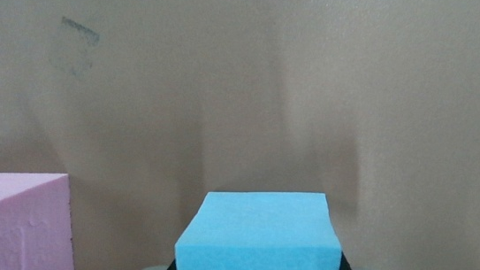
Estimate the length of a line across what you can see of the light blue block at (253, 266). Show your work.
Real size ≈ 5.2 cm
Endpoints: (177, 266), (339, 266)
Size in pixels = 339 - 177 = 162 px
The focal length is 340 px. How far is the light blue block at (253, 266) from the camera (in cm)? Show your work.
Distance = focal length * real size / size in pixels = 340 * 5.2 / 162 = 10.9 cm
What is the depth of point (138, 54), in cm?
16.7
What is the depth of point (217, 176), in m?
0.173
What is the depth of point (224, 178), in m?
0.173
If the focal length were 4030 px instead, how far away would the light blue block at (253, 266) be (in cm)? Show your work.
Distance = focal length * real size / size in pixels = 4030 * 5.2 / 162 = 129.4 cm
